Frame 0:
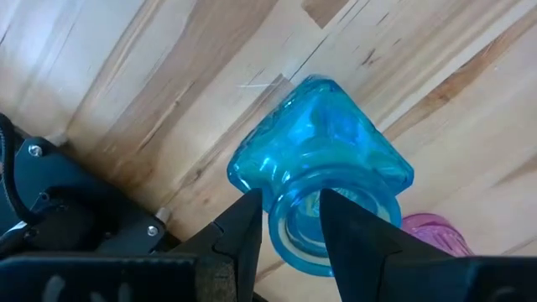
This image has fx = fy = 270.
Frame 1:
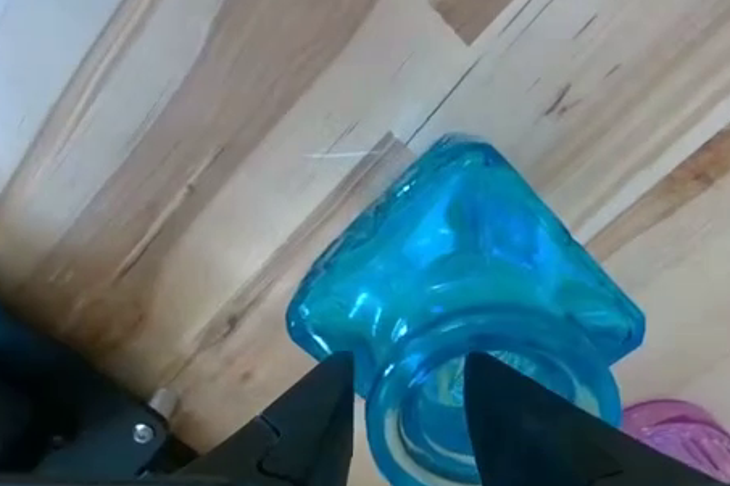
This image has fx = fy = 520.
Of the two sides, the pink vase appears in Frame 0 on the right.
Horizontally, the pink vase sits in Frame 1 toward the right.
